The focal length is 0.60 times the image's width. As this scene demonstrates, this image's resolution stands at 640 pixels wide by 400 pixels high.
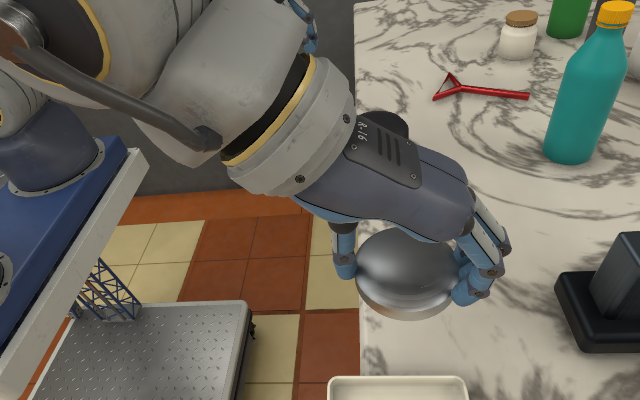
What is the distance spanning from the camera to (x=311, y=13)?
1.615 feet

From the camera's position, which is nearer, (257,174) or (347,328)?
(257,174)

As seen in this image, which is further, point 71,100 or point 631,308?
point 631,308

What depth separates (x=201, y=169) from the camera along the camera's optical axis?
1.898 m

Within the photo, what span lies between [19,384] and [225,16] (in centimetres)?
55.2

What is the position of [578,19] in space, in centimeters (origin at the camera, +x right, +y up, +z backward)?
(52.7, 36.8, -79.9)

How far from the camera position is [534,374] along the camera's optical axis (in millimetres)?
380

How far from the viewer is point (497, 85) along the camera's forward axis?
74.8cm

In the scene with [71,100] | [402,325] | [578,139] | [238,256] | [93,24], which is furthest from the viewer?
[238,256]

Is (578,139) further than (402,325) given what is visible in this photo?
Yes

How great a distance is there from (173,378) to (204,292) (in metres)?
0.446

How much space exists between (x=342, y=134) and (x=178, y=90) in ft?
0.202

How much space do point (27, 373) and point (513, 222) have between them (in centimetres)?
64.5

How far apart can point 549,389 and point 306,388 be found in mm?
983

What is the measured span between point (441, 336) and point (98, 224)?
53.9 cm

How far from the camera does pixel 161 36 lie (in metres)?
0.118

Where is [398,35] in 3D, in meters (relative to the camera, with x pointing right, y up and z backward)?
(0.195, 0.408, -0.974)

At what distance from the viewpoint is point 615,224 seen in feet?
1.598

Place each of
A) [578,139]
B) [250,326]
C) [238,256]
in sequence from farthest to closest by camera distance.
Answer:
[238,256]
[250,326]
[578,139]

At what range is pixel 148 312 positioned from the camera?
4.263 feet

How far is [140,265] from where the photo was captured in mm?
1698

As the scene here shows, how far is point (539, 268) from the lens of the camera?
0.460 metres

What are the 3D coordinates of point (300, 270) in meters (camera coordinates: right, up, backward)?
(-0.077, -0.278, -1.550)
